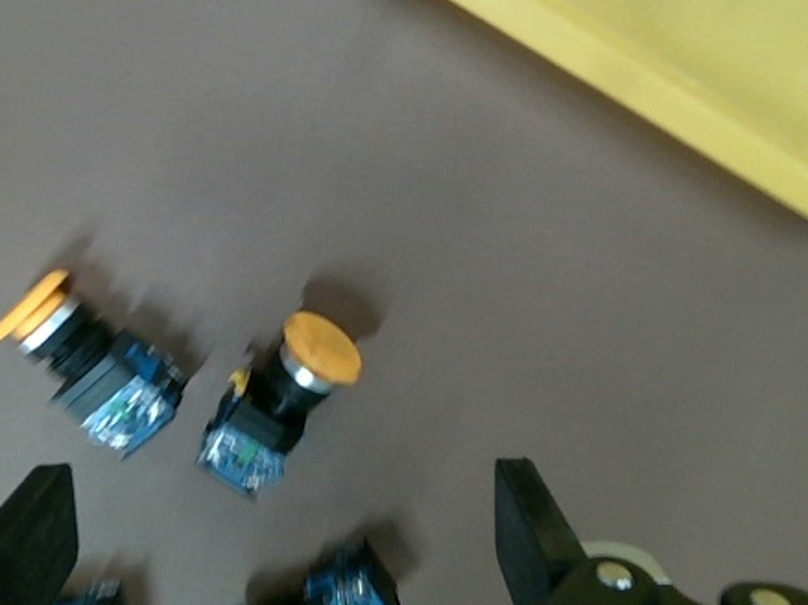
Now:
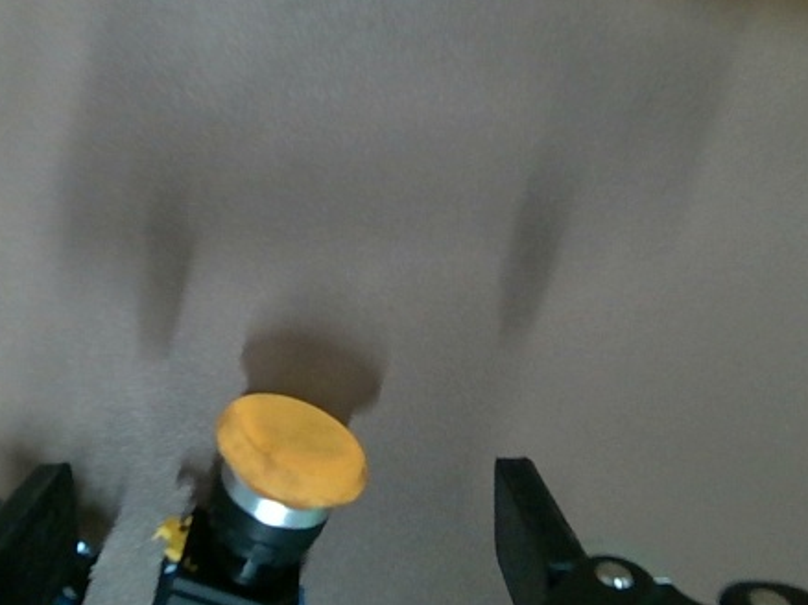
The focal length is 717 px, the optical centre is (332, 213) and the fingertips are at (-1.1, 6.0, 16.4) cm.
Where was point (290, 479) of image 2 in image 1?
[322, 362]
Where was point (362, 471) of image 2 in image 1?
[359, 370]
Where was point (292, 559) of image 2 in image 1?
[306, 409]
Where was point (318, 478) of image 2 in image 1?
[335, 366]
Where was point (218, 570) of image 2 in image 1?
[264, 403]
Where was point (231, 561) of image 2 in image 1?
[273, 400]
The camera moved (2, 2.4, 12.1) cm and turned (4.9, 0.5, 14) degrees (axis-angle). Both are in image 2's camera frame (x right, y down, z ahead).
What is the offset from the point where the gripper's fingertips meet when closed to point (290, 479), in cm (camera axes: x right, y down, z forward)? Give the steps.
Match in image 1: (322, 362)
Lens distortion: small
Corrected for the turn = (322, 362) rotated by (-4.9, -0.5, -14) degrees = (360, 425)
Parallax in x = 360 - 290 = 70 px
Pixels from centre = 360 - 332 = 28 px
Depth = (focal length × move right - pixels from centre × move ahead) / parallax = (717 × 2 - 28 × 12.1) / 70 = (1434 - 338.8) / 70 = 1095.2 / 70 = 15.6 cm
Right of the camera = (x - centre x) × depth / focal length = (290 - 332) × 15.6 / 717 = -0.9 cm
Down from the camera = (y - centre y) × depth / focal length = (479 - 213) × 15.6 / 717 = 5.8 cm
From the fingertips = (right, down, depth) - fingertips = (-0.9, 5.8, 15.6) - (-1.1, 6.0, 16.4) = (0.2, -0.2, -0.8) cm
Between the fingers? yes
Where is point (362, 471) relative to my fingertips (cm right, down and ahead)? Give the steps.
Match in image 1: (359, 370)
Lens distortion: small
Corrected for the turn = (359, 370) rotated by (-4.9, -0.5, -14) degrees = (399, 424)
Parallax in y = 424 - 471 = -47 px
Pixels from centre = 424 - 213 = 211 px
Depth = (focal length × move down - pixels from centre × move ahead) / parallax = (717 × 2.4 - 211 × 12.1) / (-47) = (1720.8 - 2553.1) / (-47) = -832.3 / (-47) = 17.7 cm
Right of the camera = (x - centre x) × depth / focal length = (362 - 332) × 17.7 / 717 = 0.7 cm
Down from the camera = (y - centre y) × depth / focal length = (471 - 213) × 17.7 / 717 = 6.4 cm
From the fingertips = (right, down, depth) - fingertips = (0.7, 6.4, 17.7) - (-1.1, 6.0, 16.4) = (1.8, 0.4, 1.3) cm
Between the fingers? maybe
